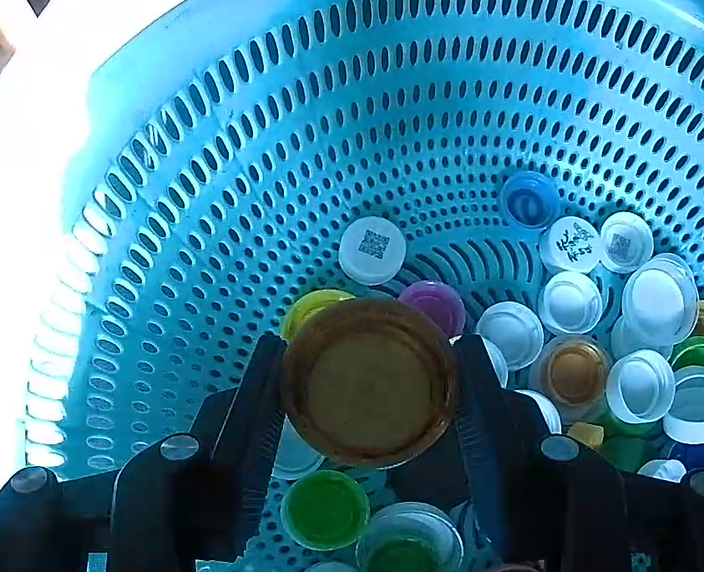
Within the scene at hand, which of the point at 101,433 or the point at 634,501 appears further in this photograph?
the point at 101,433

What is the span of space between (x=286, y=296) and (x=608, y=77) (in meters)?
0.171

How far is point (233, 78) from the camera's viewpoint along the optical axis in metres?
0.161

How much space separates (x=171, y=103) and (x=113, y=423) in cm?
10.6

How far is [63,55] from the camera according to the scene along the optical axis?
0.882 ft

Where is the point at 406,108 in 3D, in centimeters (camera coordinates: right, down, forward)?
(2.3, -7.5, 20.8)

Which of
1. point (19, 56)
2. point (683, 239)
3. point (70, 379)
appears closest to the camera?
point (70, 379)

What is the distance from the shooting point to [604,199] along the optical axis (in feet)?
0.748

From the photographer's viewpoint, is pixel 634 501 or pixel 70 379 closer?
pixel 634 501

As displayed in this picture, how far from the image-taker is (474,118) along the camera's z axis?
8.66 inches

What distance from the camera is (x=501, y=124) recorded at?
0.222 metres

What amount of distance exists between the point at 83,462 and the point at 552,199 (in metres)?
0.221

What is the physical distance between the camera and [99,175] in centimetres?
14.3

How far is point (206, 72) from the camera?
0.505ft

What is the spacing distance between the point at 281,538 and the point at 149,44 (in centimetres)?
18.6

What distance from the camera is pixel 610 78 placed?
19.1 cm

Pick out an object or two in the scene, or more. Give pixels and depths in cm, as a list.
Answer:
- round perforated turquoise plastic basket (529, 58): 19.3 cm
- round amber-brown cap (369, 382): 11.1 cm

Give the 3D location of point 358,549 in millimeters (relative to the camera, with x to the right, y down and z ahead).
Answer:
(2, 98, 172)
